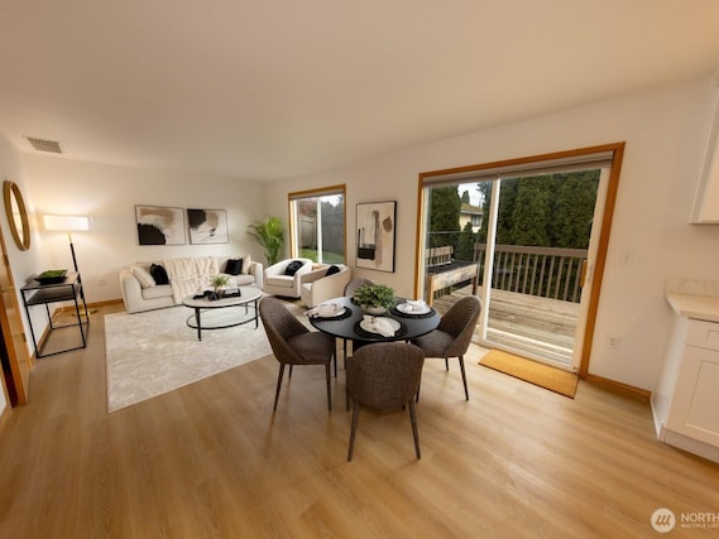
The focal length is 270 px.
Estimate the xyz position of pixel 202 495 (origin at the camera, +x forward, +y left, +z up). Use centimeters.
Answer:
(145, 84, -121)

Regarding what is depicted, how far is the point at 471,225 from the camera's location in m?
3.34

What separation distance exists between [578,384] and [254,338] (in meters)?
3.42

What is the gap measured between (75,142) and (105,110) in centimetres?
151

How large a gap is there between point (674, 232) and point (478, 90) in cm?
184

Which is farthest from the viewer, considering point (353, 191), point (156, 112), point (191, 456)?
point (353, 191)

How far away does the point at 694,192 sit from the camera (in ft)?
6.22

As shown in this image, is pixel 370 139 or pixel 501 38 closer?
pixel 501 38

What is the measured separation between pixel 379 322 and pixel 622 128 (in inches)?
97.7

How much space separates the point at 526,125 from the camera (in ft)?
8.36

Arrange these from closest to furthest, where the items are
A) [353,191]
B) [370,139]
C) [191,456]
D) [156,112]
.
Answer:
[191,456] → [156,112] → [370,139] → [353,191]

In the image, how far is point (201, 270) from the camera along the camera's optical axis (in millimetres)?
4990

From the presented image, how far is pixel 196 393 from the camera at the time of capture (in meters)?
2.32

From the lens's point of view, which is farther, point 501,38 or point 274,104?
point 274,104

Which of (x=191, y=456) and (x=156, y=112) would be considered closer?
(x=191, y=456)

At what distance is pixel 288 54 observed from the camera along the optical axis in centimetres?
165

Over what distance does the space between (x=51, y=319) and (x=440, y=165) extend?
18.4 feet

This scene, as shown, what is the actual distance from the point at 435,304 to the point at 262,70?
333cm

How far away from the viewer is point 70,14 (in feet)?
4.40

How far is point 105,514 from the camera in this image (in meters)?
1.36

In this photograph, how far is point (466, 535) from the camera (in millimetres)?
1251

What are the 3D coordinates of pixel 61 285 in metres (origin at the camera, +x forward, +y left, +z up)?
(3.08, 3.34, -0.18)

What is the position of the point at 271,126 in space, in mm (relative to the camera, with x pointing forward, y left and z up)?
(2830, 922, 1498)
